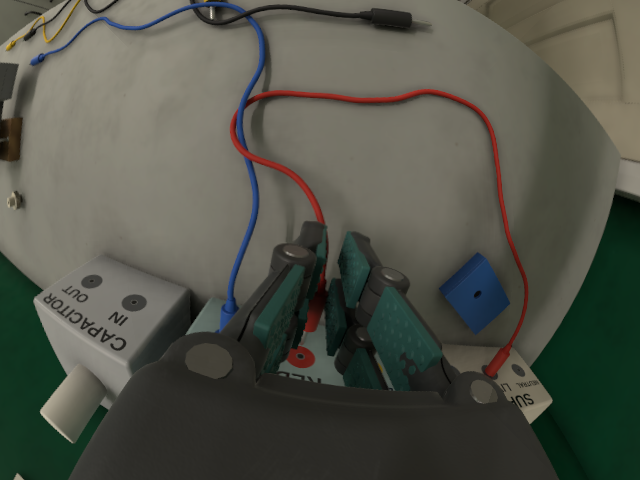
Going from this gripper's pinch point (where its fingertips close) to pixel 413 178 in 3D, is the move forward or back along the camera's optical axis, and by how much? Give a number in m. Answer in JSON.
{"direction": "forward", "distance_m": 0.039}

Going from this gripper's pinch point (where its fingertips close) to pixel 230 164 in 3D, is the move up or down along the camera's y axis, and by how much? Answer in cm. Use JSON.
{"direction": "up", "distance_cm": 7.6}

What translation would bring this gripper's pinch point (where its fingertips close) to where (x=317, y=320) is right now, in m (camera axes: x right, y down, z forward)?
(-0.004, 0.028, 0.020)

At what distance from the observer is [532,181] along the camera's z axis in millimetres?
162

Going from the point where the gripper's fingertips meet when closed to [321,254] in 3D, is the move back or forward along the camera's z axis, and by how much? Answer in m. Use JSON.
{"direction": "back", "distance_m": 0.034}

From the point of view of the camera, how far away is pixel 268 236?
0.596ft

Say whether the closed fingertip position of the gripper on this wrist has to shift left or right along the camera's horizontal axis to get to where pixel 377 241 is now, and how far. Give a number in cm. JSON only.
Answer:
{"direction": "right", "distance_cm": 4.0}

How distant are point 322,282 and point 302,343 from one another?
5.0 cm

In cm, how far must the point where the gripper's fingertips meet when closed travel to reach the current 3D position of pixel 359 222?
6.6

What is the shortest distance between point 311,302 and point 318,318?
1.3cm

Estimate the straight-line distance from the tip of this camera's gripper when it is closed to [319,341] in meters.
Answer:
0.083

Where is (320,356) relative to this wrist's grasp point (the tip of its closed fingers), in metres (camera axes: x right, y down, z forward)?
(-0.003, 0.065, 0.042)

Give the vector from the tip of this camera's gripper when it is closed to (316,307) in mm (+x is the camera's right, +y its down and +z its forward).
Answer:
(-5, 18, 15)

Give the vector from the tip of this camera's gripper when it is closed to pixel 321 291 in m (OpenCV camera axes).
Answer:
(-0.002, 0.008, 0.014)

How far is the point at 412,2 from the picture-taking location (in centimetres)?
11.7

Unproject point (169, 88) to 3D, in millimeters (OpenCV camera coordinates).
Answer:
(-117, -117, 141)

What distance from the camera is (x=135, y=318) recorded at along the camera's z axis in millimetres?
140

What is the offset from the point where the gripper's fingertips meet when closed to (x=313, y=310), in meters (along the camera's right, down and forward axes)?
(-0.007, 0.020, 0.015)

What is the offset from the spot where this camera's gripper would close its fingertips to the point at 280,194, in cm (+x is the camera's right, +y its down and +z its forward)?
(-3.1, -5.4, 4.4)
